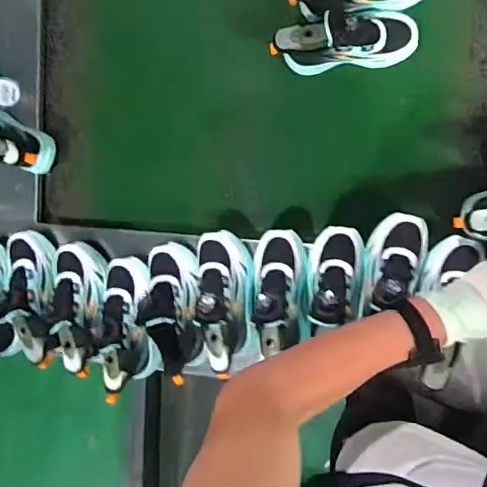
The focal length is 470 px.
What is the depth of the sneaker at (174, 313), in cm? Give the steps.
Edges: (167, 242), (175, 385)
True span across the view ≈ 21.6 cm
Span in the image = sqrt((175 - 167)^2 + (385 - 242)^2) = 143 px
Distance from the camera = focal length * true span / span in the image = 470 * 21.6 / 143 = 71.0 cm
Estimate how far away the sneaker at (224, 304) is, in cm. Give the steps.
Edges: (226, 230), (221, 378)
True span across the view ≈ 22.3 cm
Span in the image = sqrt((226 - 221)^2 + (378 - 230)^2) = 148 px
Distance from the camera = focal length * true span / span in the image = 470 * 22.3 / 148 = 70.8 cm
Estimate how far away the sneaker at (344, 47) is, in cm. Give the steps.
Edges: (269, 48), (418, 33)
True span across the view ≈ 22.1 cm
Span in the image = sqrt((418 - 269)^2 + (48 - 33)^2) = 150 px
Distance from the camera = focal length * true span / span in the image = 470 * 22.1 / 150 = 69.2 cm
